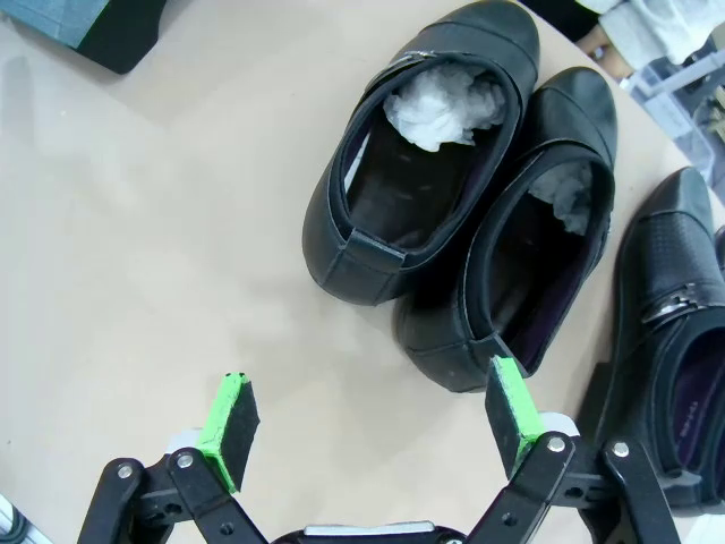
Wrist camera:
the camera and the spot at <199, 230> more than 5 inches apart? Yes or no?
yes
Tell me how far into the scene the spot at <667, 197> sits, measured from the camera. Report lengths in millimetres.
264 millimetres
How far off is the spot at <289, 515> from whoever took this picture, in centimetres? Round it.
23 centimetres
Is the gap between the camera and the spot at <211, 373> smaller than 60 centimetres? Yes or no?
yes
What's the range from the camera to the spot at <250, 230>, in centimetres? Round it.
24 centimetres
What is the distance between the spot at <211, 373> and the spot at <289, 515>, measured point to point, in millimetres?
104 millimetres
